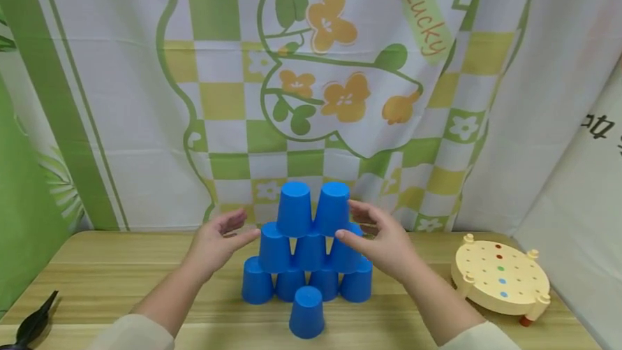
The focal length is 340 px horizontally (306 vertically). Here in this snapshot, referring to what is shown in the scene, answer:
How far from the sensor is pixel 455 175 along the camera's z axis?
68.8 cm

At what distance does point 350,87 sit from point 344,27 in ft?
0.35

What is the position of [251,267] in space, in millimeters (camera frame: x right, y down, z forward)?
(-104, 177, 585)

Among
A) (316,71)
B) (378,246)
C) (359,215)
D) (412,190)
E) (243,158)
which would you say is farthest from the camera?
(412,190)

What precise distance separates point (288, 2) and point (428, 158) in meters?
0.41

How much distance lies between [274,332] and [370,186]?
34.8 centimetres

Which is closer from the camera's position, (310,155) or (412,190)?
(310,155)

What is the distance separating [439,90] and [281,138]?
29.3cm

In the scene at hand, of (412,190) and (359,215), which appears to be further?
(412,190)

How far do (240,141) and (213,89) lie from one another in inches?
4.38

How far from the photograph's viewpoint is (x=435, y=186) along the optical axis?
715 millimetres

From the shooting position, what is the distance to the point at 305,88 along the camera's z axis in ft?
1.86

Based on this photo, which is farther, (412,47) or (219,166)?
(219,166)

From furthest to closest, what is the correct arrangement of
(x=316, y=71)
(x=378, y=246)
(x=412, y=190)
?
(x=412, y=190), (x=316, y=71), (x=378, y=246)

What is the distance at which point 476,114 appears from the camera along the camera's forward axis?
23.66 inches

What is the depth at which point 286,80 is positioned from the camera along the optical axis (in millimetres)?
566

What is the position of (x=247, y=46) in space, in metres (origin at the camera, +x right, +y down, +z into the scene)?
(-0.102, -0.230, 0.547)

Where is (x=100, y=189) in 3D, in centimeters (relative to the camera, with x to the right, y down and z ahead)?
(-43.7, 3.2, 69.9)

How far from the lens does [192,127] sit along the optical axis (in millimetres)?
605

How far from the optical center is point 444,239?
32.78 inches

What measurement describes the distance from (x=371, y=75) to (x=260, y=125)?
0.707ft

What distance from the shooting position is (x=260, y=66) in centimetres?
55.8

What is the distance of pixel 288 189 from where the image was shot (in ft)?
1.69
